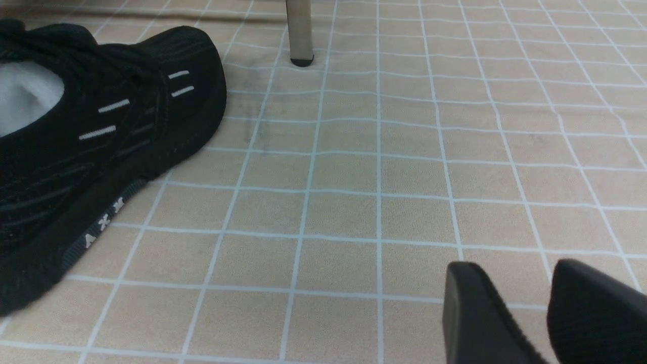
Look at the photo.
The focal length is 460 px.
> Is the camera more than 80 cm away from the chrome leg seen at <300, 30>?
no
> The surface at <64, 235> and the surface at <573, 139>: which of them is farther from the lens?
the surface at <573, 139>
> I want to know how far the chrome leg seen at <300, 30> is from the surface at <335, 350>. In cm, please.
29.9 cm
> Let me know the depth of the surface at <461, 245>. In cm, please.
27.8 cm
